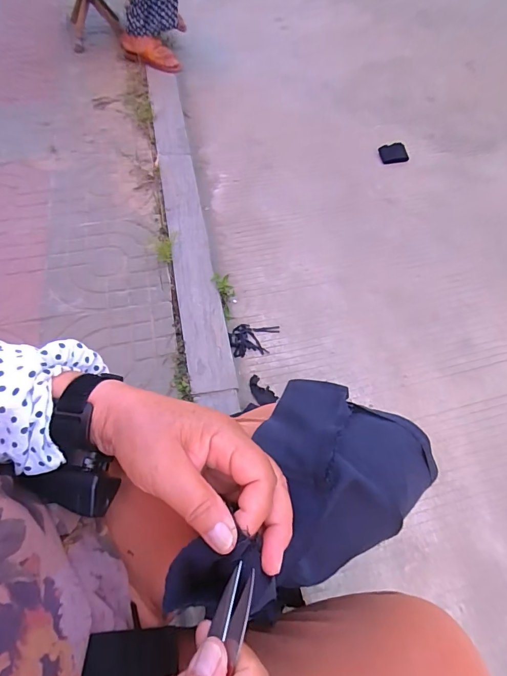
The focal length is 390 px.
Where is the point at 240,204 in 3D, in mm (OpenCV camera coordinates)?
(-42, -447, 1285)

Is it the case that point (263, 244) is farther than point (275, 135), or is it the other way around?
point (275, 135)

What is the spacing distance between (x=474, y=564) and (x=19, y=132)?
5.675 ft

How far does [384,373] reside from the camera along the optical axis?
0.990m

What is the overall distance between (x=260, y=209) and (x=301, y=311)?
0.423 m

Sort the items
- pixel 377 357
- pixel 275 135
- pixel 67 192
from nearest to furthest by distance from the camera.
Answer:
1. pixel 377 357
2. pixel 67 192
3. pixel 275 135

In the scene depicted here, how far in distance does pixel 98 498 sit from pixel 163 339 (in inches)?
24.56

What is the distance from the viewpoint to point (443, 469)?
0.890m

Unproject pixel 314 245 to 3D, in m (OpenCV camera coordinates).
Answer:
(0.190, -0.289, 1.198)

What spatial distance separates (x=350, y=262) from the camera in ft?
3.816

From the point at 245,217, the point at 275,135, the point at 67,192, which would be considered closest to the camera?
the point at 67,192

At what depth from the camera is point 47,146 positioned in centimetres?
123.1

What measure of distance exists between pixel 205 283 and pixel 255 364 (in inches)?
9.58

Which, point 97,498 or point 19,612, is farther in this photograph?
point 97,498

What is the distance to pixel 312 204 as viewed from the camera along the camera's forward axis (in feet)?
4.205

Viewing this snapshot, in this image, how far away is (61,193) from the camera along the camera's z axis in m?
1.119

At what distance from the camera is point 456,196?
4.514 feet

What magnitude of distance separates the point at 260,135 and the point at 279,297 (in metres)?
0.750

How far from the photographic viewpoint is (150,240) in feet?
3.346

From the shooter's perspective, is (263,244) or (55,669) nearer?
(55,669)

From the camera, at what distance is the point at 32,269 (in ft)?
3.241

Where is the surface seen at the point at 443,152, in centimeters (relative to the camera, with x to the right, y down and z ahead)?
(72.4, -70.7, 146.5)

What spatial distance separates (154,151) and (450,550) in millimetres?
1333
